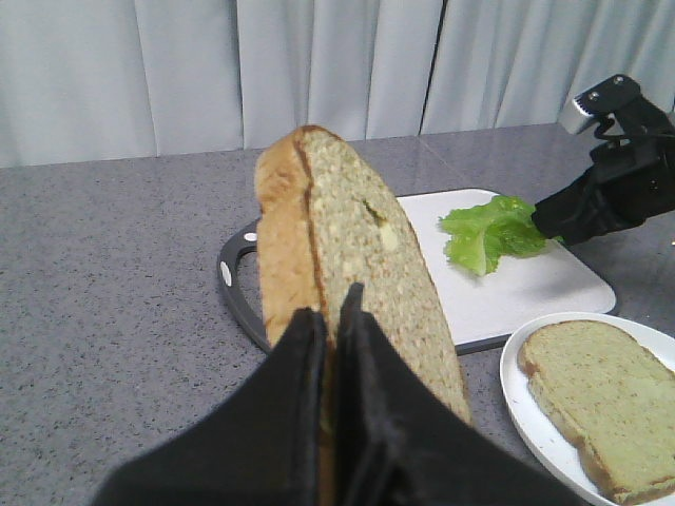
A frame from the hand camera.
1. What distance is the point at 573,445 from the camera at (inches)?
13.9
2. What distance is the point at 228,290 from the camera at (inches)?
17.7
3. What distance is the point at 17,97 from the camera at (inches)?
24.5
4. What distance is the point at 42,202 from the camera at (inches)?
23.3
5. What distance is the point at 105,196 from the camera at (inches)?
24.1
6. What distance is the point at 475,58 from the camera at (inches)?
31.3
